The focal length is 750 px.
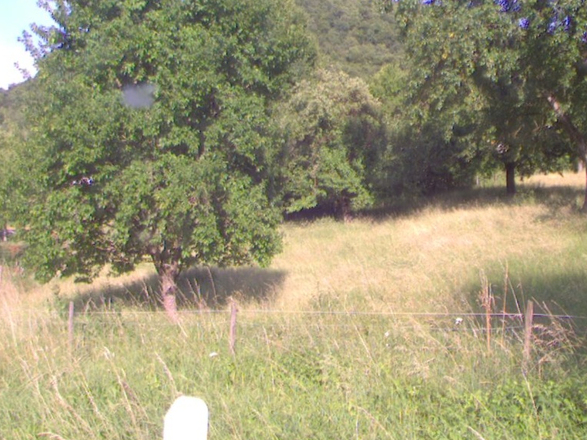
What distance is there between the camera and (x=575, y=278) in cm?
1493

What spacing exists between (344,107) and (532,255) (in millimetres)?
19327

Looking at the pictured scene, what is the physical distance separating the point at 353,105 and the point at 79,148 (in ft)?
92.6

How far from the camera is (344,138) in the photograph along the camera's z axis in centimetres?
3634

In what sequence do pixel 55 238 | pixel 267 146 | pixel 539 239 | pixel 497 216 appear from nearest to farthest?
1. pixel 55 238
2. pixel 267 146
3. pixel 539 239
4. pixel 497 216

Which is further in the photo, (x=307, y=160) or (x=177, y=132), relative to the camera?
(x=307, y=160)

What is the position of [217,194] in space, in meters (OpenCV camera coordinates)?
(-1.47, -0.47, 14.78)

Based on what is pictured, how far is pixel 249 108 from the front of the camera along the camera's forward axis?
46.6 ft

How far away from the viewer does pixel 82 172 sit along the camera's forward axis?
1449 cm

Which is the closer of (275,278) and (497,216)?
(275,278)

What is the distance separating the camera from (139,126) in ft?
43.2

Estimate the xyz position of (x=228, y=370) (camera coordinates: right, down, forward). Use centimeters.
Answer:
(-65, 145, 751)

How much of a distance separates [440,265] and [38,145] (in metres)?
10.2

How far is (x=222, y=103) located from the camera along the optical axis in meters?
14.8

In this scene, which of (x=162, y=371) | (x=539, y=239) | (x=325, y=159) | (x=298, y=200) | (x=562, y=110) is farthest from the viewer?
(x=298, y=200)

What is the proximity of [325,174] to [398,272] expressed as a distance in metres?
17.0

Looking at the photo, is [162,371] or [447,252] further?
[447,252]

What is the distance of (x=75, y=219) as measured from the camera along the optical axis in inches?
525

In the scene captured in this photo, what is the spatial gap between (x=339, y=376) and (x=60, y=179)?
835 cm

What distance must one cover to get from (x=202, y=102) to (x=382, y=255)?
12740 millimetres

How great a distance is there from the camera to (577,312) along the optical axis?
41.3 ft

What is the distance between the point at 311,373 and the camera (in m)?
7.50

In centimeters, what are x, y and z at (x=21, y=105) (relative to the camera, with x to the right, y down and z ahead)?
(-505, -204, 1424)
